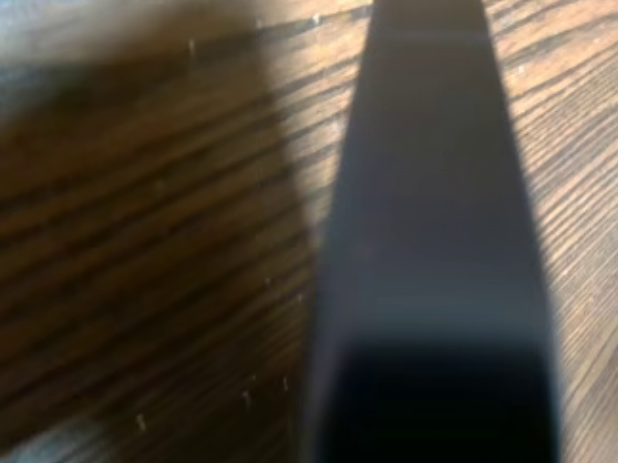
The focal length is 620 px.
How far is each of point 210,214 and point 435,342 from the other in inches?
2.76

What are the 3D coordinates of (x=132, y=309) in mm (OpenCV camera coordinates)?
(-26, 12, 96)

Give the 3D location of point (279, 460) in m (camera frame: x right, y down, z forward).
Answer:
(-0.006, 0.046, 0.125)

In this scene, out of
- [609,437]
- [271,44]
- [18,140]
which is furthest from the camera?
[609,437]

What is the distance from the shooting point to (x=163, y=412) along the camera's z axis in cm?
10.4

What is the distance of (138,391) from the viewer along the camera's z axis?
0.100 metres

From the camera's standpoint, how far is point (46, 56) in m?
0.080

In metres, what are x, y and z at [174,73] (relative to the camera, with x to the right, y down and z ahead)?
(-0.019, -0.023, 0.091)

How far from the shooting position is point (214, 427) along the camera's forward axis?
112mm

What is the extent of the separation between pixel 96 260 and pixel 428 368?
0.219 ft

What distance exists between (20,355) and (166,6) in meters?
0.051

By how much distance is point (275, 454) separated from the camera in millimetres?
124

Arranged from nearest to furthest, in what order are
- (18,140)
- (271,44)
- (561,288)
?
(18,140)
(271,44)
(561,288)

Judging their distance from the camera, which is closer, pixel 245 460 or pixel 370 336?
pixel 370 336

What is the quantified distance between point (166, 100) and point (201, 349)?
0.136 feet

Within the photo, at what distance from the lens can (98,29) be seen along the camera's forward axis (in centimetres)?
8.4

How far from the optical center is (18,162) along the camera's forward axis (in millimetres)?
81

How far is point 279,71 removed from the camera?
0.103m

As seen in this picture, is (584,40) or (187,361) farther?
(584,40)

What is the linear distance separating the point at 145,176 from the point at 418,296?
0.210 ft

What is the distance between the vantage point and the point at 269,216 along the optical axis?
10.9cm

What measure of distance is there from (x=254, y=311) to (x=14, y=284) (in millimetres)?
40

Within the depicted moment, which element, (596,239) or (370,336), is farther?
(596,239)
